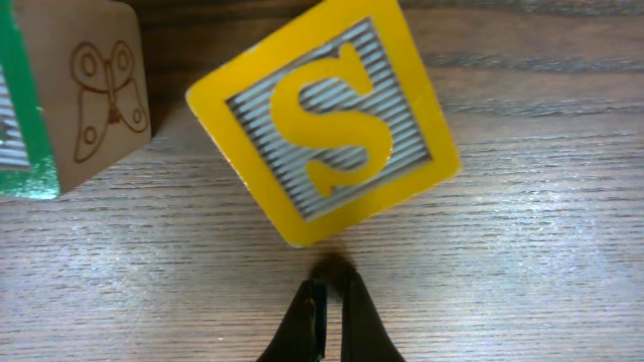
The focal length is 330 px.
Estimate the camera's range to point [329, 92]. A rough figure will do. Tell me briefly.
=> About 62 millimeters from the camera.
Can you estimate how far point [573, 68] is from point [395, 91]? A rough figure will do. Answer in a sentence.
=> That's roughly 45 millimeters.
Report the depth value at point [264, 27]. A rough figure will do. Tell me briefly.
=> Depth: 70 millimeters.
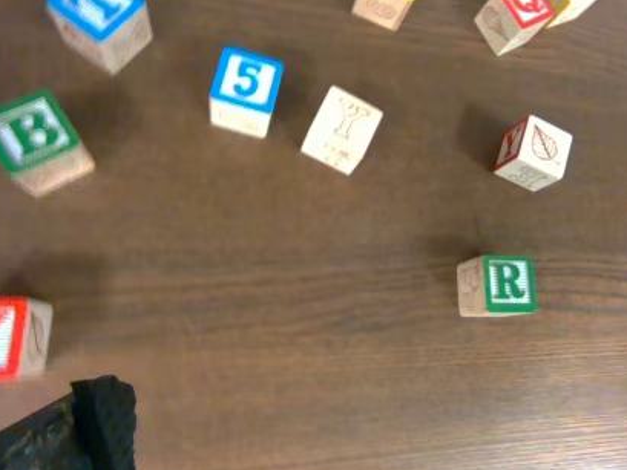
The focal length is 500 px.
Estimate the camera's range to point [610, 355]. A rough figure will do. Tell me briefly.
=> About 282 millimeters from the camera.
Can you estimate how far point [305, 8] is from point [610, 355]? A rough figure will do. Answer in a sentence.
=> That's roughly 279 millimeters.
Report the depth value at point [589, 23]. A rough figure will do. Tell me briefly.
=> Depth: 334 millimeters.
